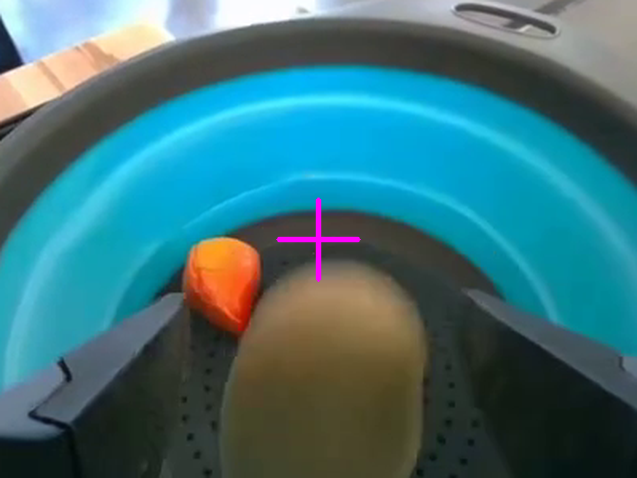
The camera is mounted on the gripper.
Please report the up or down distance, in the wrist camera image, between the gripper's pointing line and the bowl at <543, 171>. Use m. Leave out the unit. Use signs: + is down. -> -0.016
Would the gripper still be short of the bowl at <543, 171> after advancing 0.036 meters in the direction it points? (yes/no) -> Yes.
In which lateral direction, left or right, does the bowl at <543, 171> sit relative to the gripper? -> right
